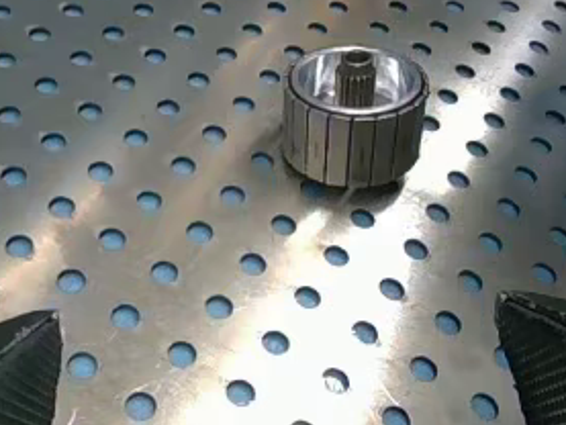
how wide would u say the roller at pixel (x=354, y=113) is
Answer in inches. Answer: Maybe 1.7 in.
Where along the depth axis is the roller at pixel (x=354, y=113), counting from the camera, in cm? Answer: The depth is 23.7 cm.
